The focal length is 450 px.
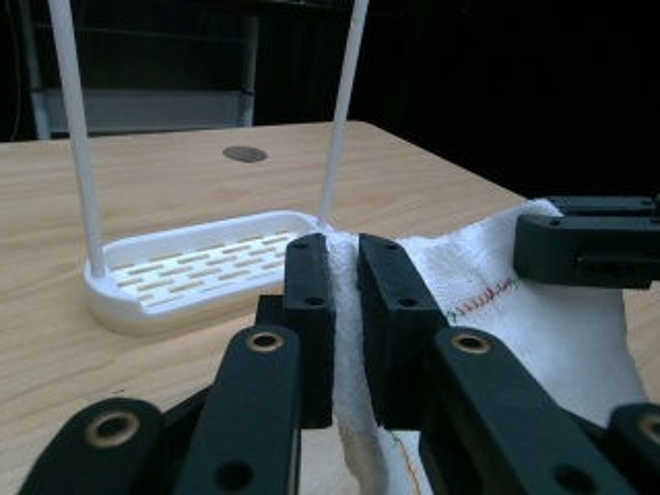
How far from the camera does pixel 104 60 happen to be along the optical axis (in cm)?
156.4

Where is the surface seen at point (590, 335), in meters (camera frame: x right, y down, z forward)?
(0.083, 0.028, 0.149)

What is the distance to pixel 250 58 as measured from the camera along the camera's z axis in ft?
5.674

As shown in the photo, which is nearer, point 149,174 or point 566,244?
point 566,244

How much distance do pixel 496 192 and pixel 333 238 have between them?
452 millimetres

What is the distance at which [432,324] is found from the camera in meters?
0.074

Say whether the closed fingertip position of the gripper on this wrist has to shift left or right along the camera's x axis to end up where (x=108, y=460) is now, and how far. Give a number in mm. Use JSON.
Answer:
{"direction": "left", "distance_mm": 26}

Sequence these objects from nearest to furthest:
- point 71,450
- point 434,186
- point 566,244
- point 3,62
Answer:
point 71,450 → point 566,244 → point 434,186 → point 3,62

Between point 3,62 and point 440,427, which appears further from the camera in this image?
point 3,62

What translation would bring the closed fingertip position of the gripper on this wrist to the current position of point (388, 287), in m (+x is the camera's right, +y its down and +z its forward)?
(0.008, 0.001, -0.033)

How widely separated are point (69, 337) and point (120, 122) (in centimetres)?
158.4

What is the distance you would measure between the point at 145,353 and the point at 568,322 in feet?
0.629

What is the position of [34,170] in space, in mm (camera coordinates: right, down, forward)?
(-263, -69, 375)

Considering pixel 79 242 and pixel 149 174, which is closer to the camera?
pixel 79 242

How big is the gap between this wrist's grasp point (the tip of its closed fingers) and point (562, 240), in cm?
7.4

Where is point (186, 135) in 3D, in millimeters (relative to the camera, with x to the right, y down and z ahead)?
(-168, -132, 511)

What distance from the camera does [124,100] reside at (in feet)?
5.112

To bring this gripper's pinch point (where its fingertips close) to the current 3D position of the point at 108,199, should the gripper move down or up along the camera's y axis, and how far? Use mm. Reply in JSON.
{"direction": "up", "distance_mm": 47}

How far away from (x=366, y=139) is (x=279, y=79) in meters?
1.700

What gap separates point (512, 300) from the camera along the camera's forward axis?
14.5cm

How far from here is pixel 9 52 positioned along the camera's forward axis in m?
1.509

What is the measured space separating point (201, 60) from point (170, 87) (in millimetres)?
163

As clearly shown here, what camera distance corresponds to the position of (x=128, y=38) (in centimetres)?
156.7

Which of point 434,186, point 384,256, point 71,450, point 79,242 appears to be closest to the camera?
point 71,450

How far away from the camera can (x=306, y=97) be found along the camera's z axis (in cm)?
229.1

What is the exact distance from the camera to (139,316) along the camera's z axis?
22.9 centimetres

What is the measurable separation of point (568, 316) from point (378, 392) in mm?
97
